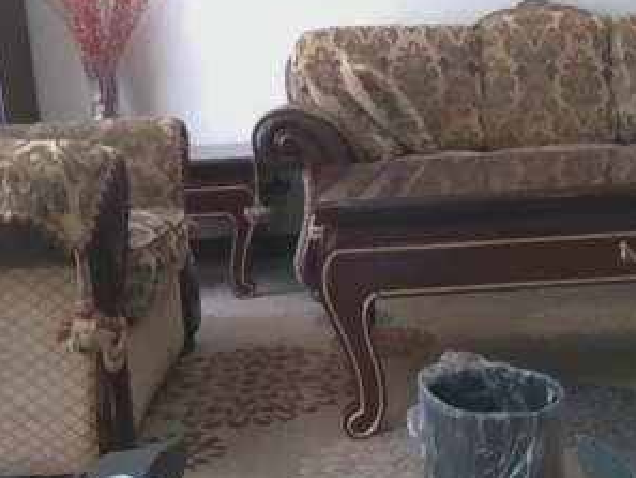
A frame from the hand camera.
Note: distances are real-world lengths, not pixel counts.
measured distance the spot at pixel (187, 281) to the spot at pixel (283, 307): 0.56 m.
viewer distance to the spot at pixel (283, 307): 2.83 m.
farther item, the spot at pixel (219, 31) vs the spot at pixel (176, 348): The spot at pixel (219, 31).
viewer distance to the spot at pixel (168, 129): 2.32 m.
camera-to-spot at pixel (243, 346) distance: 2.45 m.
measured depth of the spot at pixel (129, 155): 2.25 m.
